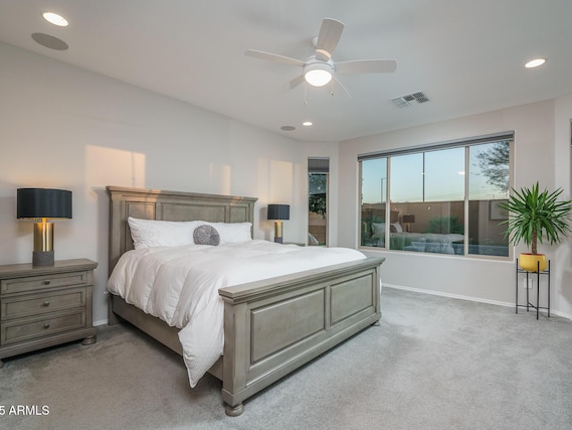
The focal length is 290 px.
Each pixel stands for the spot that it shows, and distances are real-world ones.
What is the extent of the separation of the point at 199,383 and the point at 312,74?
2576mm

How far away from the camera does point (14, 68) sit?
9.60 feet

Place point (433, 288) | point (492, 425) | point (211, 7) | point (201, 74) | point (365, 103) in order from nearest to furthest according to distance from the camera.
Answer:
1. point (492, 425)
2. point (211, 7)
3. point (201, 74)
4. point (365, 103)
5. point (433, 288)

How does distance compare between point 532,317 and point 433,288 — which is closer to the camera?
point 532,317

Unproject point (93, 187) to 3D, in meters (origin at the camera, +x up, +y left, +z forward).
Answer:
(0.31, 2.16, 3.39)

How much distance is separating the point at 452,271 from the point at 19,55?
5986 millimetres

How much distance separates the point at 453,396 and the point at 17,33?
465 cm

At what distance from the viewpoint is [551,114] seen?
3703mm

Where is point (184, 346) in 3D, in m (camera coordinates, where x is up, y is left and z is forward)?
(-0.81, 0.62, 1.82)

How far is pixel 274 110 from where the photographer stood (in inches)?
170

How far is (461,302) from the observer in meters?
4.21

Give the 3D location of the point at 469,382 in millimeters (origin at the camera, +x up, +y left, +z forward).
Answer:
(-1278, -1412, 2168)

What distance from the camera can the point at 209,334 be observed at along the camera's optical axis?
1.86 m

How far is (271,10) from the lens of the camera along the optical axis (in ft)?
7.34

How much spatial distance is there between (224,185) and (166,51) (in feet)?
6.97

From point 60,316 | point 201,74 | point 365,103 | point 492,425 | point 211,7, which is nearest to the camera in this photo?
point 492,425

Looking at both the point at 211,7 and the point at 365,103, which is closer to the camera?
the point at 211,7

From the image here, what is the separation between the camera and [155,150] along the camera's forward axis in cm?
389

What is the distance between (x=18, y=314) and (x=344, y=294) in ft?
9.25

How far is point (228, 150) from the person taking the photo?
4725mm

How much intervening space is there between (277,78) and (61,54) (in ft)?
7.17

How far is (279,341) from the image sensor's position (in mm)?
2153

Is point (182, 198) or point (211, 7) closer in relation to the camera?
point (211, 7)
